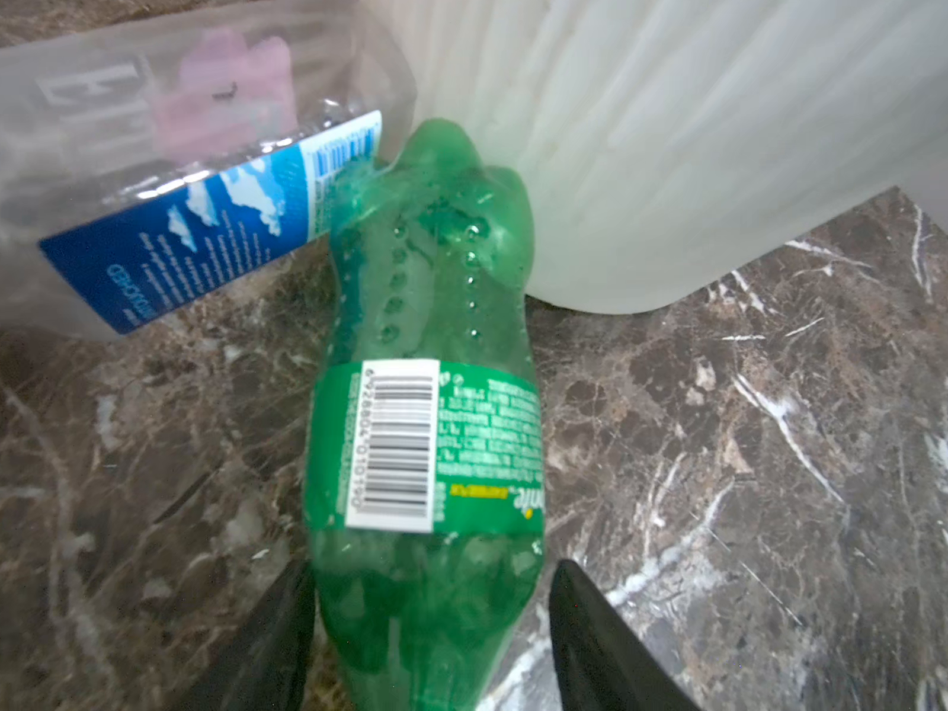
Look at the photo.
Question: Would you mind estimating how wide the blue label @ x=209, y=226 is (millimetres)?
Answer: 30

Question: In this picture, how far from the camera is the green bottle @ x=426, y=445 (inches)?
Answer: 3.1

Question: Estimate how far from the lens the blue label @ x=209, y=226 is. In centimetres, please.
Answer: 10.3

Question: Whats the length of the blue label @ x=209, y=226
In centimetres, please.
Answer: 8.7

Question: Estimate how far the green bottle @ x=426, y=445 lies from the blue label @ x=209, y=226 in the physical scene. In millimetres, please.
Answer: 78

